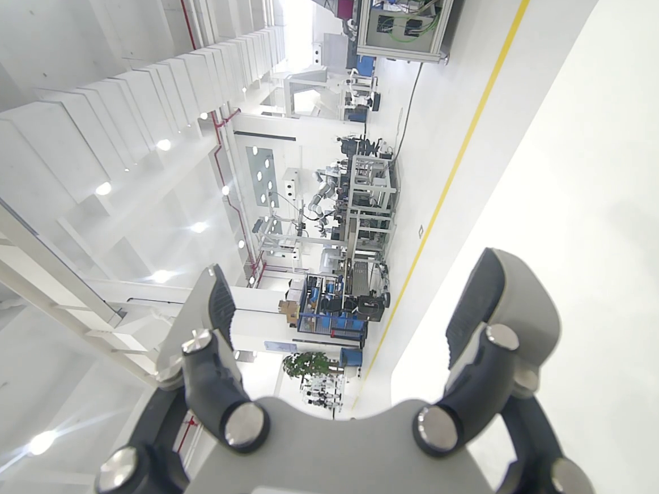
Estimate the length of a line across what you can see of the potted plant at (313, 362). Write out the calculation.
Real size ≈ 116.3 cm
Edges: (283, 367), (333, 360)
Size in pixels = √((333 − 283)² + (367 − 360)²) = 50 px
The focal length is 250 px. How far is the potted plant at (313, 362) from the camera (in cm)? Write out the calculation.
Distance = focal length × real size / size in pixels = 250 × 116.3 / 50 = 581.5 cm
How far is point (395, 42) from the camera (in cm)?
257.0
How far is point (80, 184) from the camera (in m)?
2.673
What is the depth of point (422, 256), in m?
2.808
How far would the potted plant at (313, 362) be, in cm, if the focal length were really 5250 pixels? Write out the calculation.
Distance = focal length × real size / size in pixels = 5250 × 116.3 / 50 = 12211.5 cm
